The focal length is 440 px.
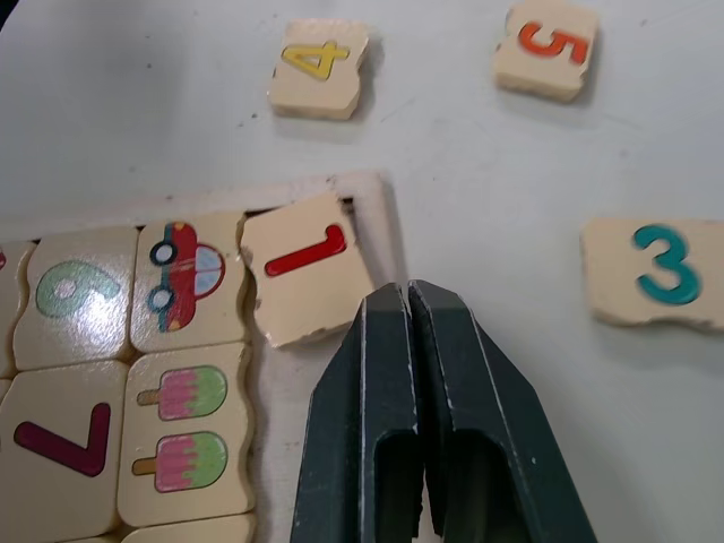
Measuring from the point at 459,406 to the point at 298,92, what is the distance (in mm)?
109

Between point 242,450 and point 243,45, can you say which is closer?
point 242,450

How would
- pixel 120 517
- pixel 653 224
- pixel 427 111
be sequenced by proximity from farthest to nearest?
pixel 427 111, pixel 653 224, pixel 120 517

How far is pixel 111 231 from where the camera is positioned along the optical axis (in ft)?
0.393

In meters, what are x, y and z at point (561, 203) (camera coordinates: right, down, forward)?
(0.054, -0.018, 0.120)

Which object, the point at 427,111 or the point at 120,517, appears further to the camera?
the point at 427,111

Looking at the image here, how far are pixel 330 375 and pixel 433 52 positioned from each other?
11.6cm

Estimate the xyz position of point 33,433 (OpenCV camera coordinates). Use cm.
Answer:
(-7.3, 3.7, 9.8)

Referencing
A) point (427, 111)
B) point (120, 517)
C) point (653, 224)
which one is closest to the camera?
point (120, 517)

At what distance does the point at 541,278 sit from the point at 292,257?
0.063 m

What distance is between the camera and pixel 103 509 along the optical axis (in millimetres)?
92

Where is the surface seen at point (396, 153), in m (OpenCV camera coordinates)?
(0.010, -0.034, 0.129)

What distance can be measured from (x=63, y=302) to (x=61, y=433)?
0.105 ft

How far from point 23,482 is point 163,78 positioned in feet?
0.395

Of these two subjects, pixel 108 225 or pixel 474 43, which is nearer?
pixel 108 225

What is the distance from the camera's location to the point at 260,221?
0.383 feet

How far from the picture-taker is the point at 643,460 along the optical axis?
9.4 cm

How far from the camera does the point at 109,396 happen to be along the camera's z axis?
10.1 centimetres

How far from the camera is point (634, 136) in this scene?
127mm

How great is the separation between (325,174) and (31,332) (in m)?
0.085

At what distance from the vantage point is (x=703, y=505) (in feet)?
0.297

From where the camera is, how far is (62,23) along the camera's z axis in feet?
0.524

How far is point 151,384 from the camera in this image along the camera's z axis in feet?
0.333
